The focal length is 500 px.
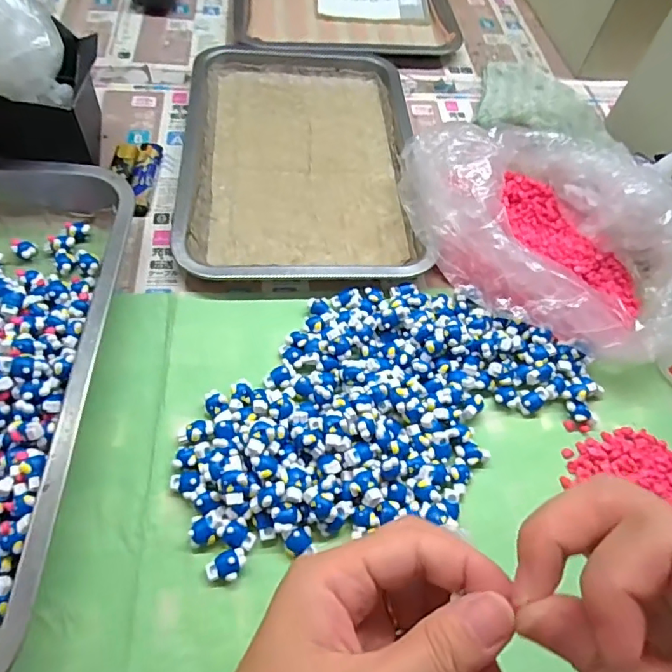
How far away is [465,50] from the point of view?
61.2 cm

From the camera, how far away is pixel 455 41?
582 millimetres

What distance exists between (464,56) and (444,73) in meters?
0.055

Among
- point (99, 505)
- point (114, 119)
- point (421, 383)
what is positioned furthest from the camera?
point (114, 119)

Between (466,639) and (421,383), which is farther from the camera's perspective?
(421,383)

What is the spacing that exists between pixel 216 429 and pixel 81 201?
26.8 centimetres

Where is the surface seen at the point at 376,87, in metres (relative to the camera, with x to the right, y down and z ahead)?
(0.044, -0.272, 0.549)

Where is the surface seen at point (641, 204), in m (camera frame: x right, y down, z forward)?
(0.227, -0.097, 0.373)

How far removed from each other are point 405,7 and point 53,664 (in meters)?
0.729

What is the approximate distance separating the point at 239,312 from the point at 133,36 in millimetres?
398

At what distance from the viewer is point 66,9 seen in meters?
0.580

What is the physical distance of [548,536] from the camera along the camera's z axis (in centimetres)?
15.9

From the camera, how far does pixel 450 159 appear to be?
36.8 centimetres

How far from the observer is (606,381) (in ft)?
1.210

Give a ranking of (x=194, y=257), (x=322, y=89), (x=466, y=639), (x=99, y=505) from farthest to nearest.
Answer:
1. (x=322, y=89)
2. (x=194, y=257)
3. (x=99, y=505)
4. (x=466, y=639)

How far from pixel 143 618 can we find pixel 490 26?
2.396ft

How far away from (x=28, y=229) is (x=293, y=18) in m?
0.421

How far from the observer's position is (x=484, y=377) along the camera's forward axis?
1.155 ft

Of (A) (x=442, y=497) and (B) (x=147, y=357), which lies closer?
(A) (x=442, y=497)

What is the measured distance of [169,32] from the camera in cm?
57.3

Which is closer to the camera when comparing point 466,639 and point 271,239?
point 466,639

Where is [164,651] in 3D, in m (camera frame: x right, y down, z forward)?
(-0.089, 0.164, 0.260)

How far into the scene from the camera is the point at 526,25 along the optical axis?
65.7 centimetres
